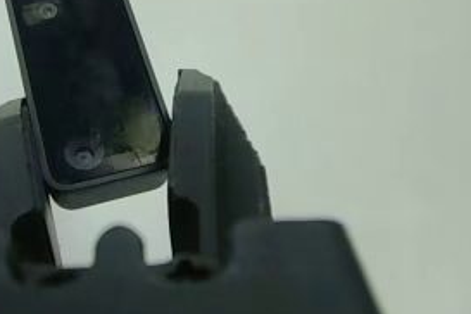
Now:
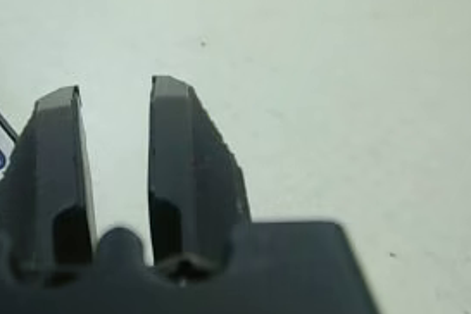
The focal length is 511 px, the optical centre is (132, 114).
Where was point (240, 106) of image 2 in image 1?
[210, 63]
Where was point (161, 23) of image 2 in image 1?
hidden
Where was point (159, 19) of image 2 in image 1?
hidden
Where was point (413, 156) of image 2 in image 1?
[418, 55]
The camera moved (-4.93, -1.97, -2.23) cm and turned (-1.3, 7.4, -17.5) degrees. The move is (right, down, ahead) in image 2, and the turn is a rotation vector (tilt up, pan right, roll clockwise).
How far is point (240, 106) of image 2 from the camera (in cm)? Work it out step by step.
Match in image 1: (210, 63)
Lens distortion: small
Without the rotation = (210, 63) rotated by (1.3, -7.4, 17.5) degrees = (158, 68)
Shift in x = 158 − 240 = -82 px
Pixels from centre = 158 − 132 = 26 px
Depth = (focal length × move right − pixels from centre × move ahead) ÷ shift = (511 × (-4.93) − 26 × (-2.23)) ÷ (-82) = (-2519.23 − (-57.98)) ÷ (-82) = -2461.25 ÷ (-82) = 30.0 cm
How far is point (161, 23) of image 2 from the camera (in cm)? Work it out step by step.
Match in image 1: hidden, so can't triangulate
Depth ≈ 33.1 cm
